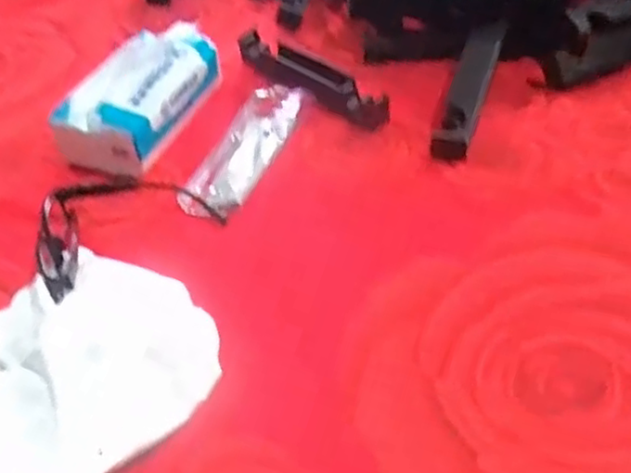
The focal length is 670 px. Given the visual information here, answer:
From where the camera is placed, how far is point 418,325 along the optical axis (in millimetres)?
439

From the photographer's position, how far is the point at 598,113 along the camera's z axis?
584mm

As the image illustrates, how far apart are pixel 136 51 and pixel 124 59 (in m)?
0.015

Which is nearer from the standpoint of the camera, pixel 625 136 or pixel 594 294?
pixel 594 294

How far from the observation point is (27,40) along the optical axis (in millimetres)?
766

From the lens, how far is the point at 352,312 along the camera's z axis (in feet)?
1.481

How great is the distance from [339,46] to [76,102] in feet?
0.932

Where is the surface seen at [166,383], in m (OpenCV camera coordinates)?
(-0.091, 0.090, 0.406)

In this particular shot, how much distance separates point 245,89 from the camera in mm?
657

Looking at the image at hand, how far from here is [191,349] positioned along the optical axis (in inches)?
16.74

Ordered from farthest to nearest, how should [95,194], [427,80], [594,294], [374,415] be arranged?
[427,80]
[95,194]
[594,294]
[374,415]

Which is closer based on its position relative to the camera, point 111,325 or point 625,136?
point 111,325

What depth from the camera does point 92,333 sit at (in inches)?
16.18

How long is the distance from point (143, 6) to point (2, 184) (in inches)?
13.27

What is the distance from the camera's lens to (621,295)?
44.2cm

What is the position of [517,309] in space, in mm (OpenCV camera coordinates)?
(130, 47, 439)

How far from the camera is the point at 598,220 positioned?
497 mm

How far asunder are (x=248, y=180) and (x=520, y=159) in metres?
0.223

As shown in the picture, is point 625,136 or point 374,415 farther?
point 625,136

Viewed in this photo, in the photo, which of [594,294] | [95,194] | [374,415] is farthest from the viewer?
[95,194]

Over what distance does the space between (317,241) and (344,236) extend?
0.021m

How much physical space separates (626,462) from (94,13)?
73.3 centimetres

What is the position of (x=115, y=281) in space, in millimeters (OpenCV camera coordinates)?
(-136, 31, 449)
